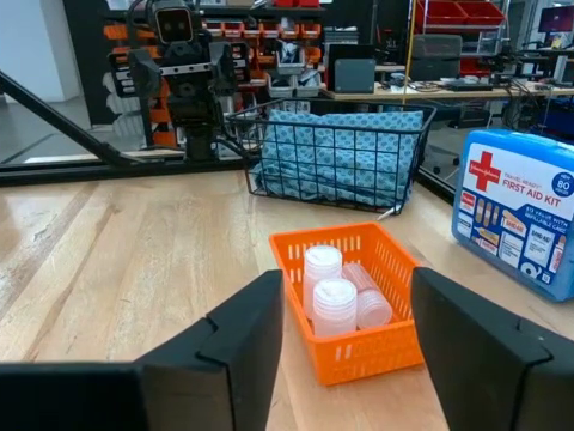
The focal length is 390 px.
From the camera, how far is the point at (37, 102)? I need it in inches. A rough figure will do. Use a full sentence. The range from the camera to the point at (37, 102) is 25 inches.
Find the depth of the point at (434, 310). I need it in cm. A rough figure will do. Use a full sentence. The point at (434, 310) is at a depth of 9 centimetres.
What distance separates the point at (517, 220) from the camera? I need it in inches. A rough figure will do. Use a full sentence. In camera coordinates, the point at (517, 220) has a depth of 14 inches.
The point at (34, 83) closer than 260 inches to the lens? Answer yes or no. Yes.
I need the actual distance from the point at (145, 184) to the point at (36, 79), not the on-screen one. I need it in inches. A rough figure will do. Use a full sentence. The 3D distance between the point at (145, 184) and the point at (36, 79) comes to 215 inches.
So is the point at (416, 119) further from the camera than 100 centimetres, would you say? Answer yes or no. No.
